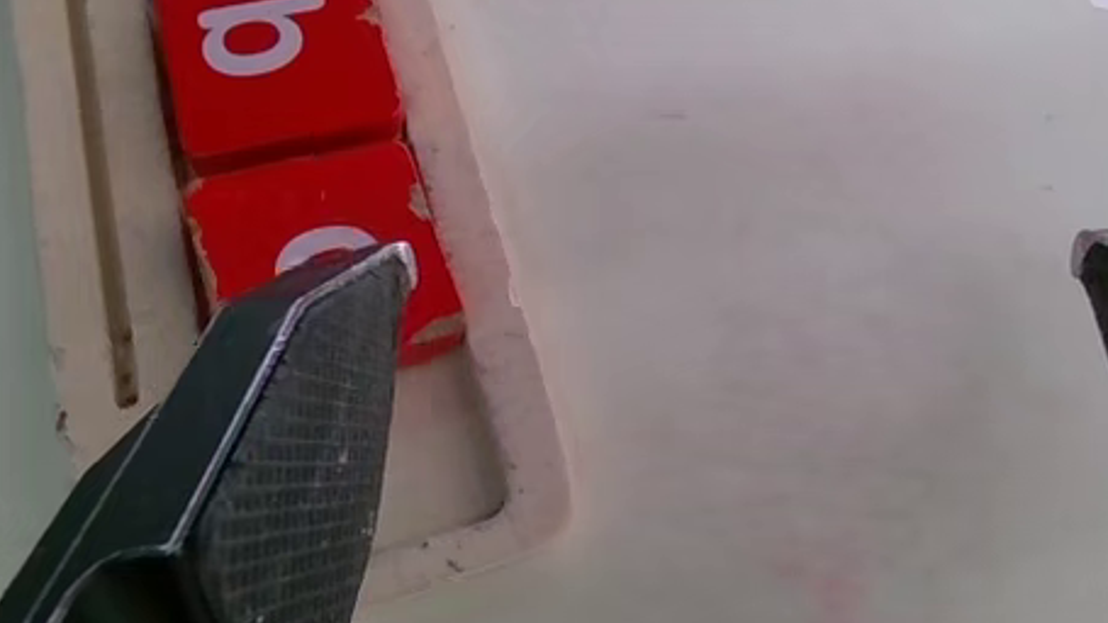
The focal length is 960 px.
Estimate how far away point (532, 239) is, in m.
0.144
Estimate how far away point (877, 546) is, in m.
0.133
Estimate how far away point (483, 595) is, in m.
0.119
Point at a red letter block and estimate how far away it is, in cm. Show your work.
Pixel: (276, 57)
Edge pixels: (169, 81), (380, 41)
Size in the image = √((380 − 169)² + (81 − 41)²) = 215 px
Physical size ≈ 3.0 cm
Distance = focal length × physical size / size in the image = 960 × 3.0 / 215 = 13.4 cm
